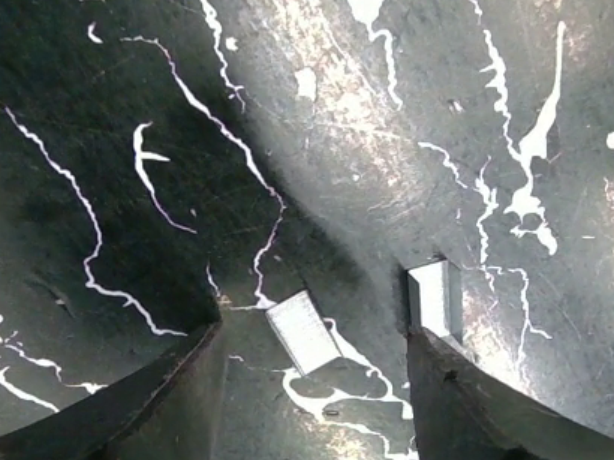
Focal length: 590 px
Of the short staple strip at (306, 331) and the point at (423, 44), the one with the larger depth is the short staple strip at (306, 331).
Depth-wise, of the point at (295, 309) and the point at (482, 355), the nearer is the point at (295, 309).
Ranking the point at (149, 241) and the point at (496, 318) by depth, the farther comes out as the point at (496, 318).
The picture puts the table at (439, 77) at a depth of 13.9 cm.
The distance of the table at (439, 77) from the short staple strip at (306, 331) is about 7.4 cm.
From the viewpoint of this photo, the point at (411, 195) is 15.0 cm away.
